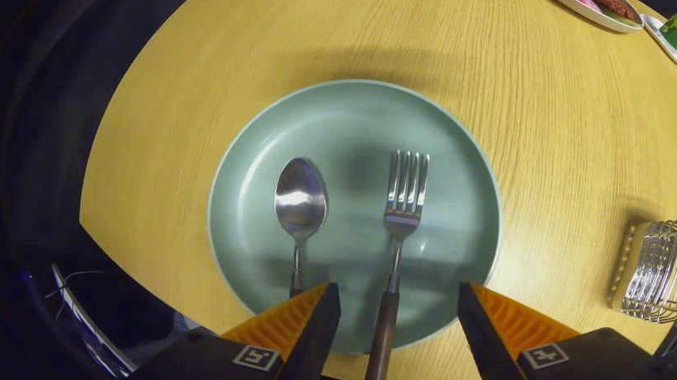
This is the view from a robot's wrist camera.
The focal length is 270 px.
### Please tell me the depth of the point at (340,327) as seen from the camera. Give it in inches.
6.8 inches.

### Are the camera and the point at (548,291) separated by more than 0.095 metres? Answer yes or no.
Yes.

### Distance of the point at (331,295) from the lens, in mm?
140 millimetres.

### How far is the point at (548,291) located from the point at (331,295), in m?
0.163 metres.

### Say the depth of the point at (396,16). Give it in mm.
221 millimetres.

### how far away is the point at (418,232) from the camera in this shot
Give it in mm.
176 millimetres.

